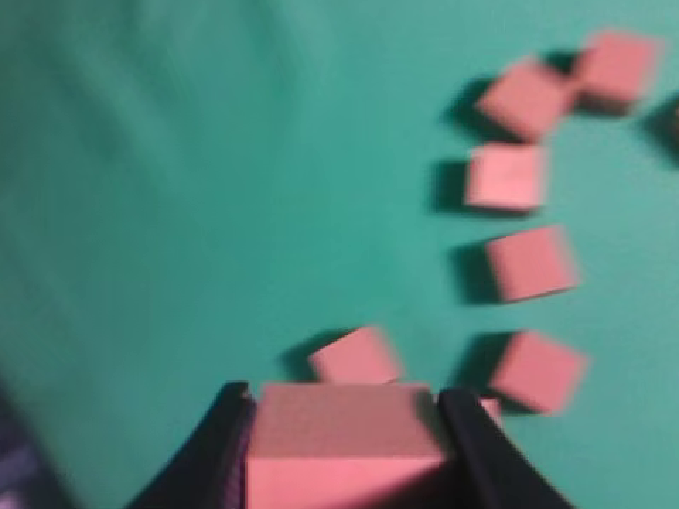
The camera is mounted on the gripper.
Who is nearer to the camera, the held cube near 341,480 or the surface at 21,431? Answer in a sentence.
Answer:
The held cube near 341,480 is nearer.
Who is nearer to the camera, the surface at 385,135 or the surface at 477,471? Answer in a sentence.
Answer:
The surface at 477,471 is nearer.
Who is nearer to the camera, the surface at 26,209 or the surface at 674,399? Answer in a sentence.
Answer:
The surface at 674,399 is nearer.
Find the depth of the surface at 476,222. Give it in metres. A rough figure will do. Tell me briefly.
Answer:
Around 0.37 m.
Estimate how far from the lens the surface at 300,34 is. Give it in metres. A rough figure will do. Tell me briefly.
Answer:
Roughly 0.41 m from the viewpoint.
